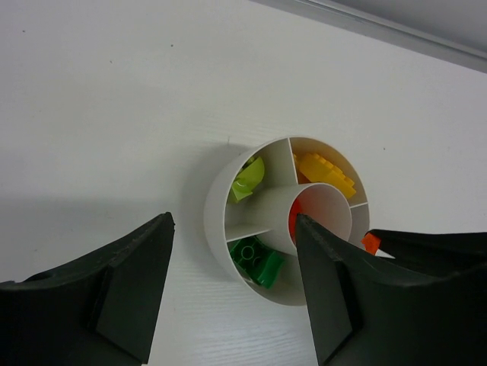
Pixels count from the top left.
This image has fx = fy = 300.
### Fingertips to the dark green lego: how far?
About 0.153 meters.

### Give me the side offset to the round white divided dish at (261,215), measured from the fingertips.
Right: 0.021 meters.

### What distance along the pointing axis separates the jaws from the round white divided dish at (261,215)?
About 0.070 meters.

